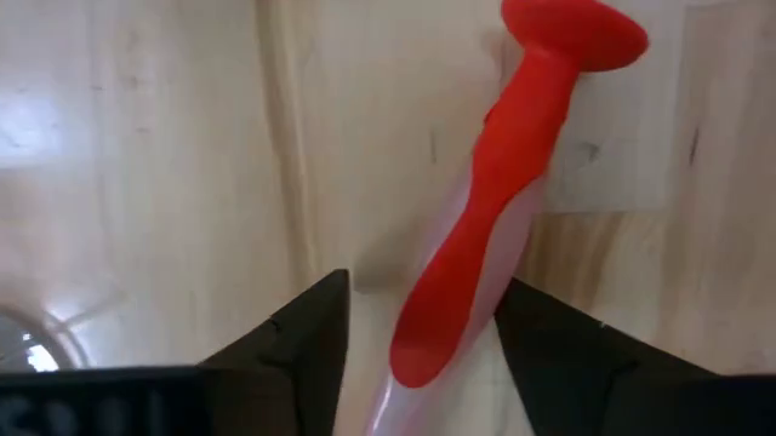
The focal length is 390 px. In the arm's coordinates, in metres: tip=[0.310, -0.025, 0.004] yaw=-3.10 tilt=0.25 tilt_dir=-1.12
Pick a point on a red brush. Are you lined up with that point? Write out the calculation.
Red brush: at (486, 230)
Where the gripper would land: (427, 290)
Error right in the picture ≈ 0.012 m
Error up in the picture ≈ 0.022 m
Picture right, in the arm's axes = (cos(yaw), sin(yaw)) = (cos(-3.10), sin(-3.10)) = (-0.999, -0.042)
Picture up, in the arm's axes = (-sin(yaw), cos(yaw)) = (0.042, -0.999)
Move = error right × picture right + error up × picture up = 0.012 × (-0.999, -0.042) + 0.022 × (0.042, -0.999) = (-0.011, -0.022) m
New position = tip + move = (0.310, -0.025) + (-0.011, -0.022) = (0.299, -0.047) m
Distance to move = √((-0.011)² + (-0.022)²) = 0.025 m
Lined up (within 0.02 m)? 0.025 ≥ 0.02, so no
